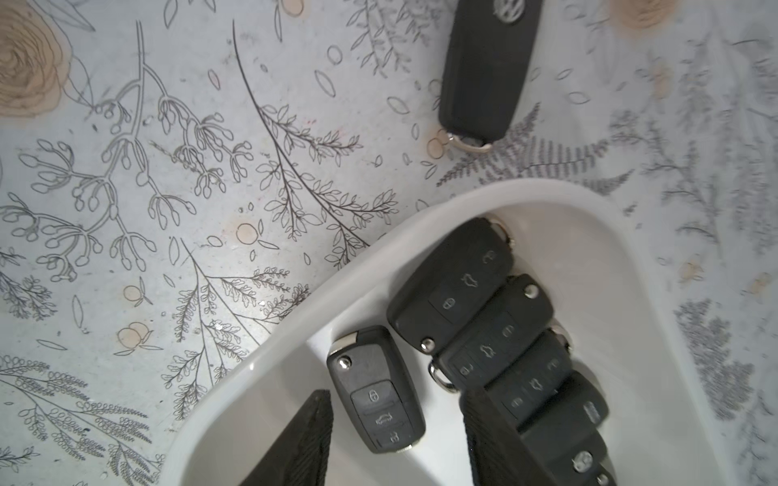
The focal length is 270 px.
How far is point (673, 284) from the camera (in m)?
0.17
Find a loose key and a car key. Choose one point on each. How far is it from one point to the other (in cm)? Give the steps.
Loose key: pixel (488, 67), depth ≈ 11.0 cm
Car key: pixel (376, 389), depth ≈ 13.0 cm
Difference across the image ≈ 13.9 cm
Depth difference = 13.0 - 11.0 = 2.0 cm
Distance = sqrt(difference across the image^2 + depth difference^2) = sqrt(13.9^2 + 2.0^2) = 14.0 cm
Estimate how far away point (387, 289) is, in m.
0.14
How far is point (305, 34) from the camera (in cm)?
11.1
